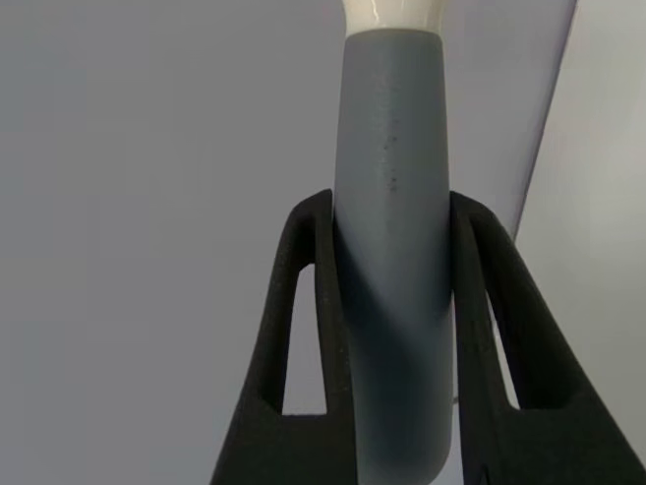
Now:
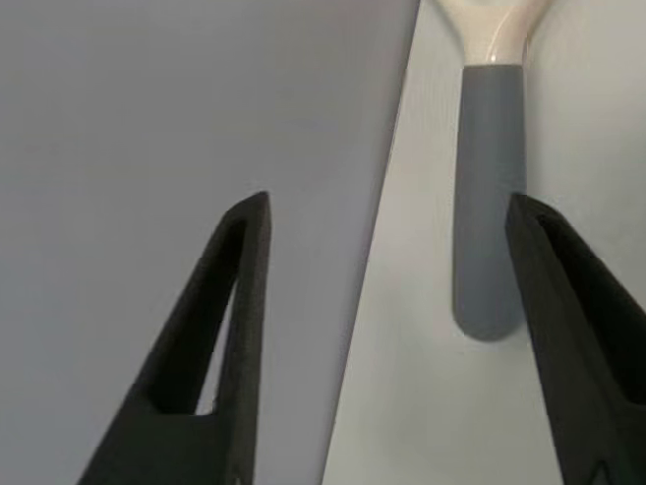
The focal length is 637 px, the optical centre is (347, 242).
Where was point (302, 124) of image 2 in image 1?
[507, 14]
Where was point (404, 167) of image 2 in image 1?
[581, 52]
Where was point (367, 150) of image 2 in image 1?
[551, 38]
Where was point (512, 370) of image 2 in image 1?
out of view
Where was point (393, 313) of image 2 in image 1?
[566, 173]
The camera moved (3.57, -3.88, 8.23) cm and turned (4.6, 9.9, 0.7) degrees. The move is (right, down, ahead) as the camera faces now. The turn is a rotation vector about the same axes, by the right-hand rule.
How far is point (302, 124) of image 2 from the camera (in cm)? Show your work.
In image 1: (507, 14)
Lens distortion: small
Without the rotation = (507, 14) rotated by (-4.6, -9.9, -0.7) degrees = (389, 74)
Parallax in x = 389 - 302 = 87 px
Pixels from centre = 389 - 347 = 42 px
Depth = (focal length * move right - pixels from centre * move ahead) / parallax = (637 * 3.57 - 42 * 8.23) / 87 = (2274.09 - 345.66) / 87 = 1928.43 / 87 = 22.2 cm
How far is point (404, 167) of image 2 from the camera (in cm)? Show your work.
In image 1: (581, 52)
Lens distortion: small
Without the rotation = (581, 52) rotated by (-4.6, -9.9, -0.7) degrees = (457, 112)
Parallax in y = 112 - 167 = -55 px
Pixels from centre = 112 - 242 = -130 px
Depth = (focal length * move down - pixels from centre * move ahead) / parallax = (637 * (-3.88) - (-130) * 8.23) / (-55) = (-2471.56 - (-1069.9)) / (-55) = -1401.66 / (-55) = 25.5 cm
